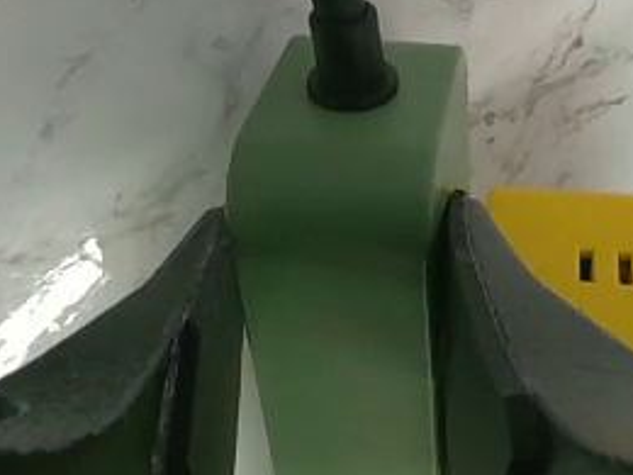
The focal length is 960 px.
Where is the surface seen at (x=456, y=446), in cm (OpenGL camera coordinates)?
(1.8, -2.7, -12.9)

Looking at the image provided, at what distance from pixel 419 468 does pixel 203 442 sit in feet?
0.205

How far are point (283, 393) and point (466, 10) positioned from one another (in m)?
0.086

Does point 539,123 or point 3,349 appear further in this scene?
point 539,123

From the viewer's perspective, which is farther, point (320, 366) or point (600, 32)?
point (600, 32)

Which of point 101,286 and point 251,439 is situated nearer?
point 101,286

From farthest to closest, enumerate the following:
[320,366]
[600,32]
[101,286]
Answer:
[600,32], [101,286], [320,366]

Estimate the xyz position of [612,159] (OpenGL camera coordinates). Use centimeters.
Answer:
(7.7, 2.0, -24.6)

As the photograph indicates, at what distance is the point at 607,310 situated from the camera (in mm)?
169

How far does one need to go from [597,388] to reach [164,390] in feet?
0.125

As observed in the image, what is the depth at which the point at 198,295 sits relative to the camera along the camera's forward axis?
0.108m

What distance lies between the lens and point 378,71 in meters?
0.140

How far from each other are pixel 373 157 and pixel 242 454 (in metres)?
0.107

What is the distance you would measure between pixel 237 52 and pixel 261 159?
0.037 metres

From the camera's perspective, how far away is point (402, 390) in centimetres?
15.0

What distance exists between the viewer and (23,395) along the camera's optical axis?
8.3cm

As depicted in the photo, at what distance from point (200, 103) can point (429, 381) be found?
0.197 ft

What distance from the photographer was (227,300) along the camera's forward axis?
0.418ft

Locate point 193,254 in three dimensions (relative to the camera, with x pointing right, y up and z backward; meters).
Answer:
(-0.015, -0.002, -0.122)

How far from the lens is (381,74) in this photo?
140 mm

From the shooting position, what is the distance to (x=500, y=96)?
0.208 metres

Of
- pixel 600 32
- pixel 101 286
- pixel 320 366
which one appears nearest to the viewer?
pixel 320 366

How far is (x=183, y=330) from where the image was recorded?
9.9 centimetres
